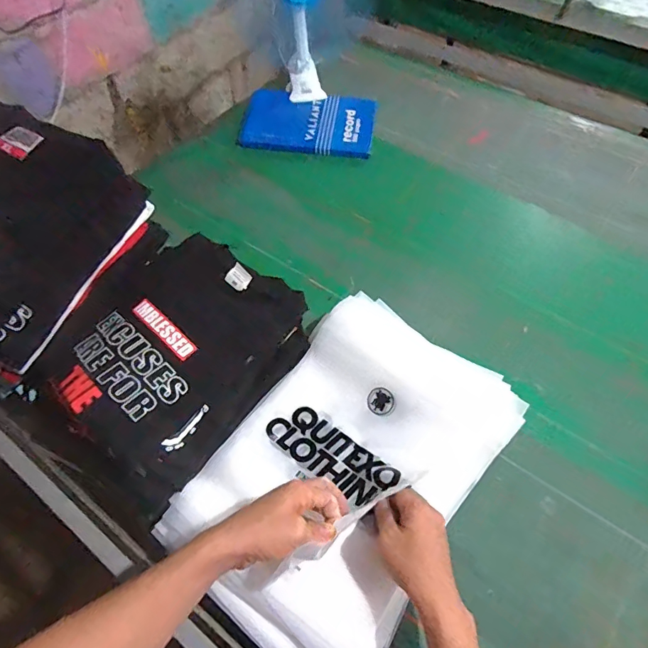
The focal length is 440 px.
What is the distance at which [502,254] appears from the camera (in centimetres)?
86.5

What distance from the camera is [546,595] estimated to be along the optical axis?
52.1cm

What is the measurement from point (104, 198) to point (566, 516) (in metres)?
0.70

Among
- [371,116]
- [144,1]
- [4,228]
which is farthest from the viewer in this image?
[144,1]

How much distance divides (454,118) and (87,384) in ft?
3.36

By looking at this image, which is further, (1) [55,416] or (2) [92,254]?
(1) [55,416]

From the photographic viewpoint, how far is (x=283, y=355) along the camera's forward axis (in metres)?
0.62

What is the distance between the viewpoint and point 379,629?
1.535ft

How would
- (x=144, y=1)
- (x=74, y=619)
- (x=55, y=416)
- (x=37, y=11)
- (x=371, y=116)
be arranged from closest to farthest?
1. (x=74, y=619)
2. (x=55, y=416)
3. (x=371, y=116)
4. (x=37, y=11)
5. (x=144, y=1)

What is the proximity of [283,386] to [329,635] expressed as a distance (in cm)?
29.1

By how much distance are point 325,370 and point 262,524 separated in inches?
9.73

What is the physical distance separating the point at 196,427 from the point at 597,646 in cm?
51.1

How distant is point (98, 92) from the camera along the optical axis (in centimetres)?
159.4

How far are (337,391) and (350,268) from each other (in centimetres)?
30.9

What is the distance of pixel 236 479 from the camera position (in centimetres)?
55.9

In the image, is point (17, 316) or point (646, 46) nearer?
point (17, 316)

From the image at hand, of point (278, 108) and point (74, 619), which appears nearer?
point (74, 619)

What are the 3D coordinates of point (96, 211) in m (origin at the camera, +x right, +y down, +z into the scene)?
(-0.289, -0.143, 0.566)

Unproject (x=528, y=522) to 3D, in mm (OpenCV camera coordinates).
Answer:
(260, 252, 563)

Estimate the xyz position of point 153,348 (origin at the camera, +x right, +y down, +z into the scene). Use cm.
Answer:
(-20.7, 3.0, 54.1)

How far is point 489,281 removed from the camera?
84.1 centimetres

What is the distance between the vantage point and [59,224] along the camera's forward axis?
55.0 centimetres

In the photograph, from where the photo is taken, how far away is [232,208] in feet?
2.88
